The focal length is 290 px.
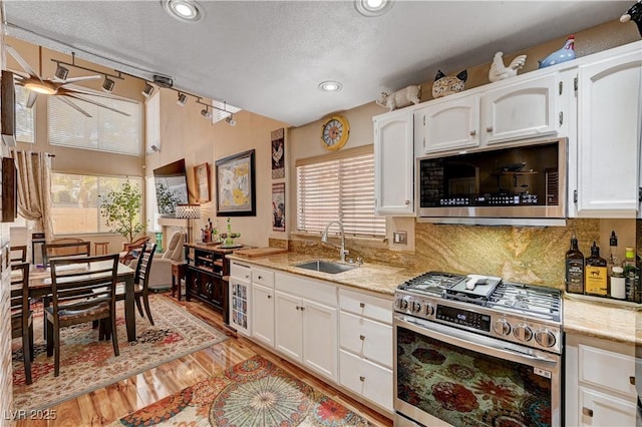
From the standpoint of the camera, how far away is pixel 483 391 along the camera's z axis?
1527 mm

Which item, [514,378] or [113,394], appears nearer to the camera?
[514,378]

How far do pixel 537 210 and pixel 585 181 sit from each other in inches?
9.8

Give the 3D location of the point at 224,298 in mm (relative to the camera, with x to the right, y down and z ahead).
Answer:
(-1181, 1034, 3512)

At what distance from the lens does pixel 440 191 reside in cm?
199

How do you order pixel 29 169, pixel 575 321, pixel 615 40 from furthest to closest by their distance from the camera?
pixel 29 169
pixel 615 40
pixel 575 321

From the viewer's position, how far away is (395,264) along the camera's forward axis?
2.57 m

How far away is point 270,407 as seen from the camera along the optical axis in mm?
2100

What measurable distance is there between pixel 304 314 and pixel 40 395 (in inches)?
82.8

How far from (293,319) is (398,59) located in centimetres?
220

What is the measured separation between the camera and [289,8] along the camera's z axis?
1.49 m

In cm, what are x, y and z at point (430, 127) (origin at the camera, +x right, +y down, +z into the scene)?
(78, -61, 204)

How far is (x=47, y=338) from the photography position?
2859 mm

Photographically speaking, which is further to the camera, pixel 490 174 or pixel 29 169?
pixel 29 169

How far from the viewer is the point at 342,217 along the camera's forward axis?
3066 mm

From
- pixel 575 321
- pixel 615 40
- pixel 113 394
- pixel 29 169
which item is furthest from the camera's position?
pixel 29 169

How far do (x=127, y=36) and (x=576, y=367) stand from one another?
292cm

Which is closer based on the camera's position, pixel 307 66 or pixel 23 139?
pixel 307 66

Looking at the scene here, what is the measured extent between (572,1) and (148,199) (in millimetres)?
8681

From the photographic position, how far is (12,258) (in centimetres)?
412

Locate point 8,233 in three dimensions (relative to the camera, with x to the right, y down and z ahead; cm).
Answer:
(-204, 13, 187)

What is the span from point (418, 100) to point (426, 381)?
6.38 ft

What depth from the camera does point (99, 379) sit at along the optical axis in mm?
2432
